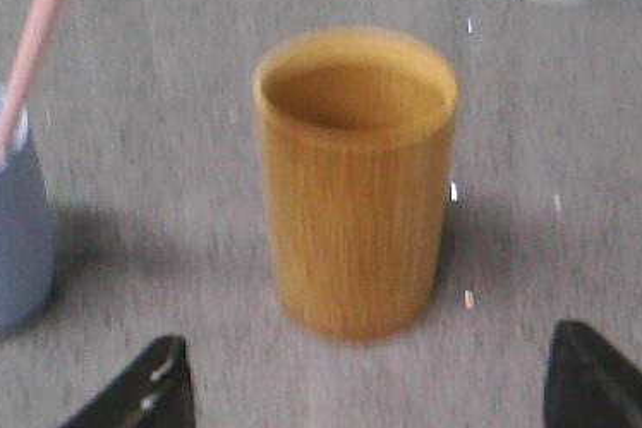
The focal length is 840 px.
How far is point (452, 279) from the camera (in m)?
0.426
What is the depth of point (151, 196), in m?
0.466
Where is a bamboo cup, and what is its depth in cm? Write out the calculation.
Position in the image: (356, 102)
Opposite edges: (265, 183), (445, 183)
Apparent span = 445 − 265 = 180 px
Actual span ≈ 7.4 cm
Depth = focal length × actual span ÷ apparent span = 840 × 7.4 ÷ 180 = 34.5 cm
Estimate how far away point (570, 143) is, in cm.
51.2
